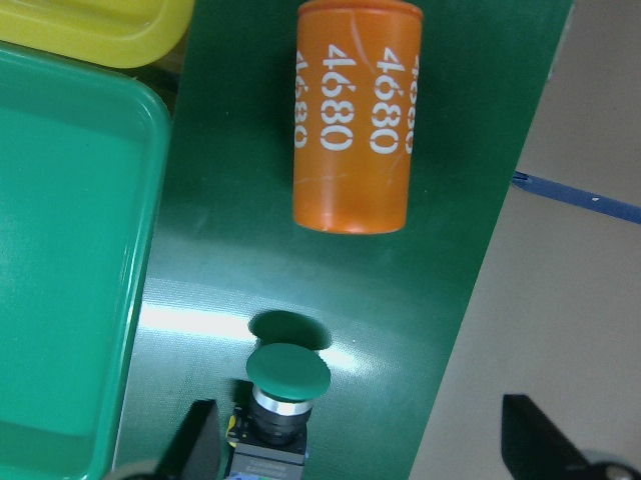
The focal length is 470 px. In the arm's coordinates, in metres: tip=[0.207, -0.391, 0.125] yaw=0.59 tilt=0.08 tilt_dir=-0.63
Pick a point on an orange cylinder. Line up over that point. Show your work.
Orange cylinder: at (359, 45)
Where the gripper would land: (344, 339)
Error right in the picture ≈ 0.003 m
Error up in the picture ≈ 0.120 m
Picture right, in the arm's axes = (cos(yaw), sin(yaw)) = (cos(0.59), sin(0.59)) = (0.831, 0.556)
Picture up, in the arm's axes = (-sin(yaw), cos(yaw)) = (-0.556, 0.831)
Move = error right × picture right + error up × picture up = 0.003 × (0.831, 0.556) + 0.120 × (-0.556, 0.831) = (-0.064, 0.101) m
New position = tip + move = (0.207, -0.391) + (-0.064, 0.101) = (0.143, -0.290) m
Distance to move = √((-0.064)² + 0.101²) = 0.120 m
Lined up before the move (within 0.02 m)? 0.120 ≥ 0.02, so no
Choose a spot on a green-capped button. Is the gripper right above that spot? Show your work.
Green-capped button: at (285, 370)
Where the gripper would land: (344, 339)
Error right in the picture ≈ -0.027 m
Error up in the picture ≈ -0.007 m
Picture right, in the arm's axes = (cos(yaw), sin(yaw)) = (cos(0.59), sin(0.59)) = (0.831, 0.556)
Picture up, in the arm's axes = (-sin(yaw), cos(yaw)) = (-0.556, 0.831)
Move = error right × picture right + error up × picture up = -0.027 × (0.831, 0.556) + (-0.007) × (-0.556, 0.831) = (-0.019, -0.021) m
New position = tip + move = (0.207, -0.391) + (-0.019, -0.021) = (0.188, -0.412) m
Distance to move = √((-0.019)² + (-0.021)²) = 0.028 m
Lined up (within 0.02 m)? 0.028 ≥ 0.02, so no
